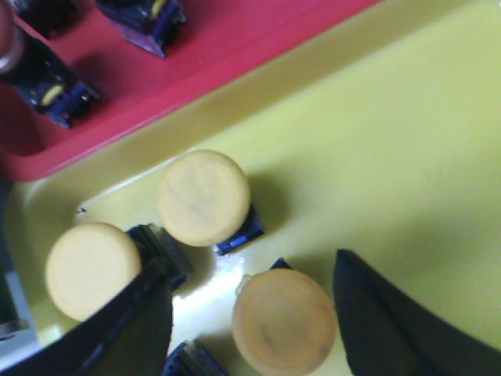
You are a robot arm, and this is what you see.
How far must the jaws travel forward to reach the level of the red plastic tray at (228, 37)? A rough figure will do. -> Still 16 cm.
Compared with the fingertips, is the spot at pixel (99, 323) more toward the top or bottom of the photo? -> The spot at pixel (99, 323) is nearer the bottom of the photo than the fingertips.
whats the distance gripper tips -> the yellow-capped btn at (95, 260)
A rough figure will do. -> The yellow-capped btn at (95, 260) is 7 cm away.
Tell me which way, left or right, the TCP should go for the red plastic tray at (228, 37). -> Left.
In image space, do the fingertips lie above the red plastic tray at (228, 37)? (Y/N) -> N.
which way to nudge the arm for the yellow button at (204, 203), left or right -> Left, as far as I can tell.
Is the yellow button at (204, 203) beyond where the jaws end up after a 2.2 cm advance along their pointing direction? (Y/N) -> Y
